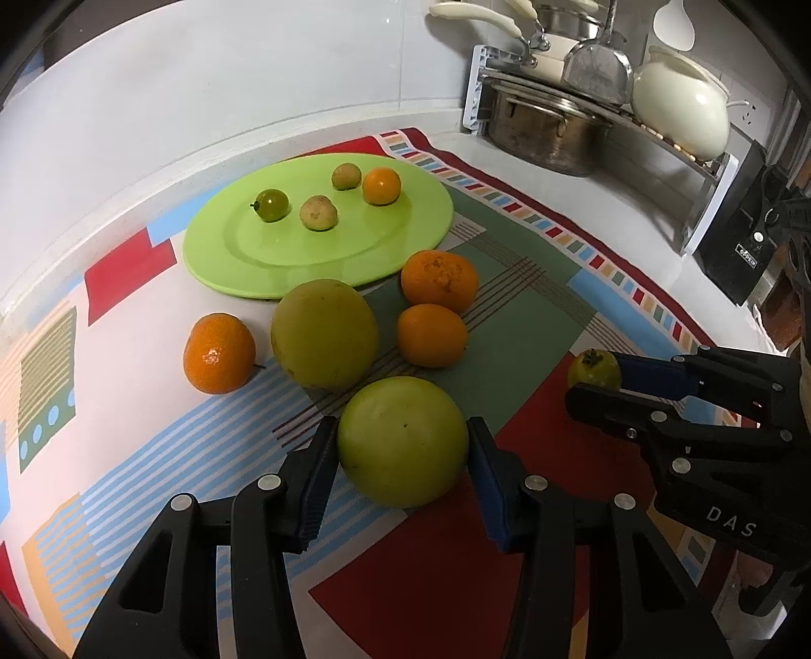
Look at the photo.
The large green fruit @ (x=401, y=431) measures 4.5 centimetres across.
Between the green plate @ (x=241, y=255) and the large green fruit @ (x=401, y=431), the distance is 18.3 centimetres.
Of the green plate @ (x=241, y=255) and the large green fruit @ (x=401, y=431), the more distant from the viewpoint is the green plate.
